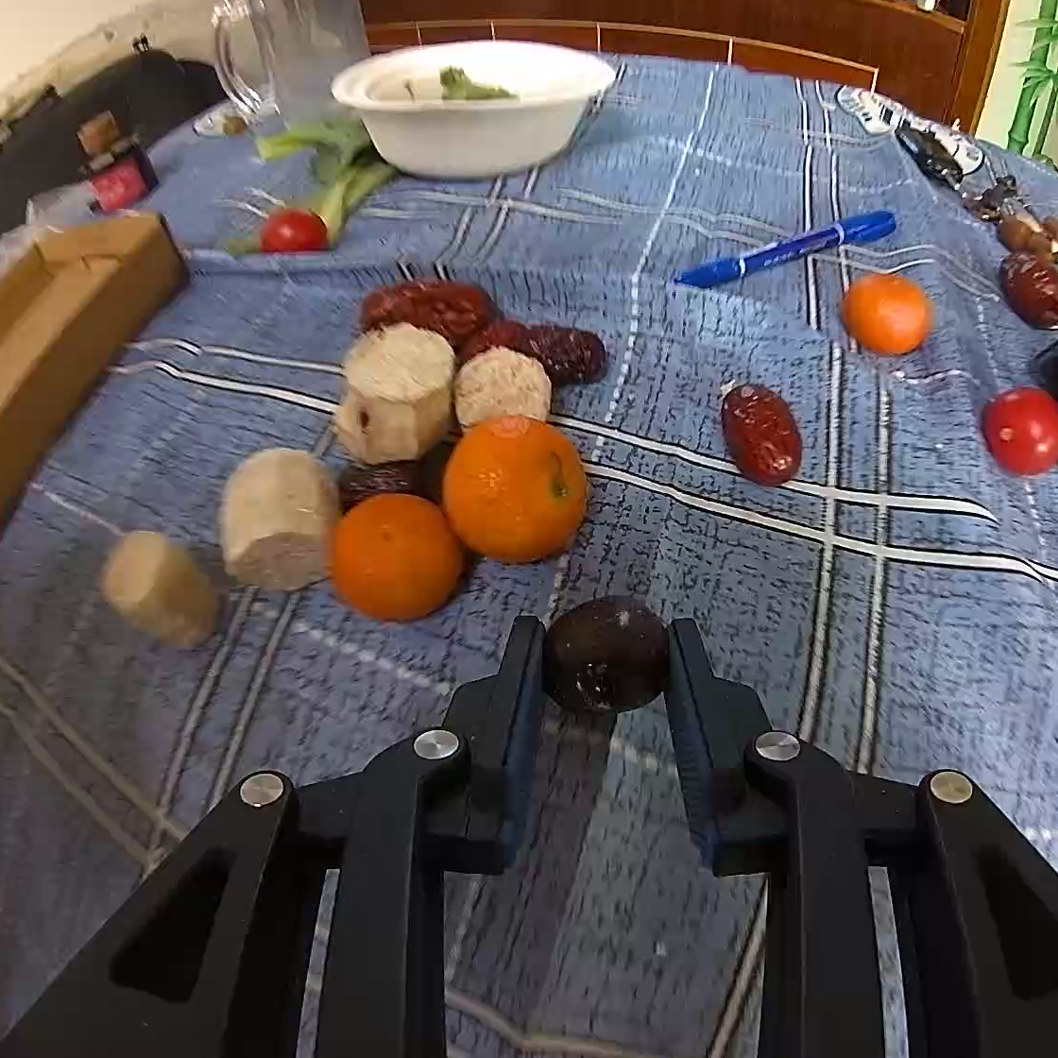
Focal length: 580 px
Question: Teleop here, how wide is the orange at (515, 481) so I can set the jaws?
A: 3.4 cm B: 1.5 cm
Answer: A

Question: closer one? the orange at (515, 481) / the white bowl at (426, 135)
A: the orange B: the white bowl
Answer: A

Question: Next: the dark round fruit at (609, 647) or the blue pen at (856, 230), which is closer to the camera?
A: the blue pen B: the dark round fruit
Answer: B

